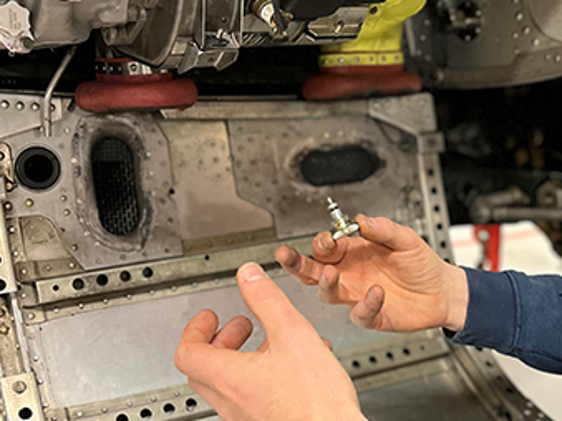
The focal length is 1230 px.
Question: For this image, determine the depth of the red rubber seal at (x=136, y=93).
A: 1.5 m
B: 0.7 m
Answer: A

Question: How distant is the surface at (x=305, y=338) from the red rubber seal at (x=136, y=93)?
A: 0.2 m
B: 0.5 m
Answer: B

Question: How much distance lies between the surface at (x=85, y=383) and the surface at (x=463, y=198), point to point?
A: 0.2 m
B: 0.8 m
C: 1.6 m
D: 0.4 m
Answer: B

